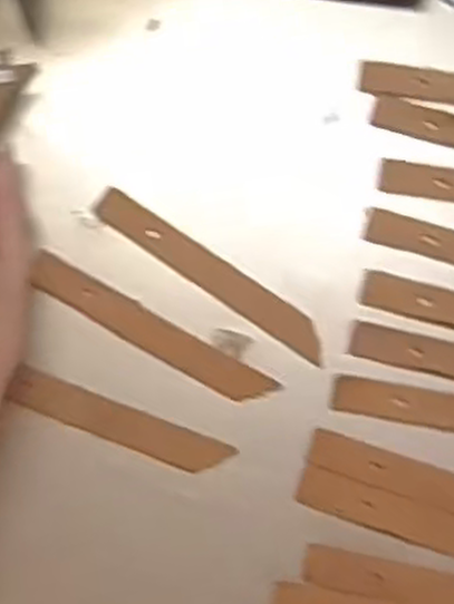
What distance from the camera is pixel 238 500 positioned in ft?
1.322

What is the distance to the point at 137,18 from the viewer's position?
0.433m

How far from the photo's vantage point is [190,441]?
408 mm

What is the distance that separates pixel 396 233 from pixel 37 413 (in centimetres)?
18.1

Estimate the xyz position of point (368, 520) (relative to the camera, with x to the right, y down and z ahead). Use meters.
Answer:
(0.062, 0.095, 0.397)

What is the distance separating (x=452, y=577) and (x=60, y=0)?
1.068 ft

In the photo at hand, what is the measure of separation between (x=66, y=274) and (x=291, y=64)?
14.8 centimetres

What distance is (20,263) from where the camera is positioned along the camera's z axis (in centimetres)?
39.8

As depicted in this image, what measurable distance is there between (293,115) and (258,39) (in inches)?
1.65

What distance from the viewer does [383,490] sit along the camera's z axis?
39.8 centimetres

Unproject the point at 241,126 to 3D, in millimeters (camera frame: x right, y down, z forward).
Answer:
(7, -85, 424)

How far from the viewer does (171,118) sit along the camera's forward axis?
427 mm

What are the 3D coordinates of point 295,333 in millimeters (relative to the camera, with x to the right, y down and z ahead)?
(31, 14, 408)

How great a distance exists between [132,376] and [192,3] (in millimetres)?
183

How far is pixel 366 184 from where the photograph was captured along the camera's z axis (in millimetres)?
415

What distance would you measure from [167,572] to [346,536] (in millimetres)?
79

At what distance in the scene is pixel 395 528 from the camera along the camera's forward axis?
396 mm

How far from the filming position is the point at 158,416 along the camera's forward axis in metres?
0.410
